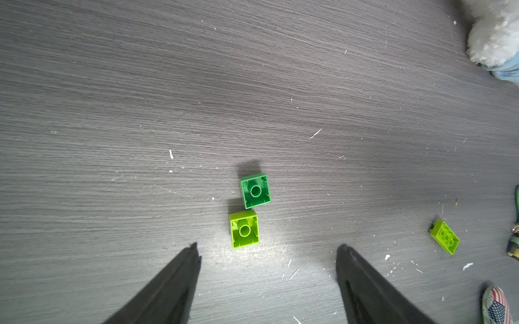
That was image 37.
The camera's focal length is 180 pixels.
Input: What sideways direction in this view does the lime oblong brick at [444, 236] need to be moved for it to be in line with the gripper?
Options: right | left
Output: left
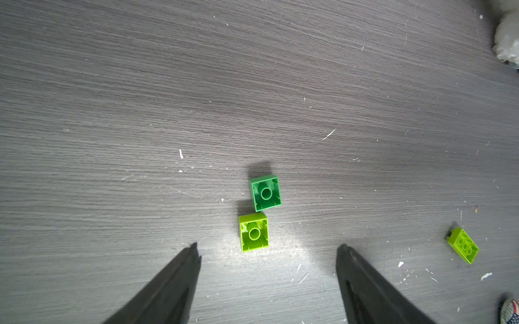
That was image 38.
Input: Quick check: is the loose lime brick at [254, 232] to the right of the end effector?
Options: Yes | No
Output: No
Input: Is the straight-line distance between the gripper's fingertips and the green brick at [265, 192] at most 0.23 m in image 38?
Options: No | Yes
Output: Yes
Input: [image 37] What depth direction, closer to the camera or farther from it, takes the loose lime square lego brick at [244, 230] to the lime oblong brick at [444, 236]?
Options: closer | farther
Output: farther
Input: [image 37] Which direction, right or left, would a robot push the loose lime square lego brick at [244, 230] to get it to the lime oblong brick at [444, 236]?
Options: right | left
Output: right
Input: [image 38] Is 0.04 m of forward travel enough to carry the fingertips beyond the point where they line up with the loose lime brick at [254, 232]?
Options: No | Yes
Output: No
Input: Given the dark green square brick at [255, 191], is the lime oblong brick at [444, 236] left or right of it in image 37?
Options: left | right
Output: right
